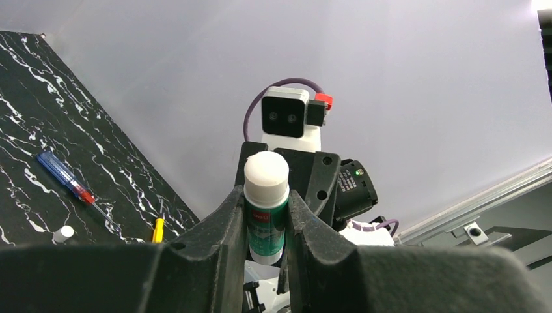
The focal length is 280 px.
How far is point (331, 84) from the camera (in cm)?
69.5
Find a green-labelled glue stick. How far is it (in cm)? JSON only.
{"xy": [267, 167], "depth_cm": 11.0}
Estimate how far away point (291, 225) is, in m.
0.11
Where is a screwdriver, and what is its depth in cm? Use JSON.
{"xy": [56, 167], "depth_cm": 49.6}
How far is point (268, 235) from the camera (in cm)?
13.2
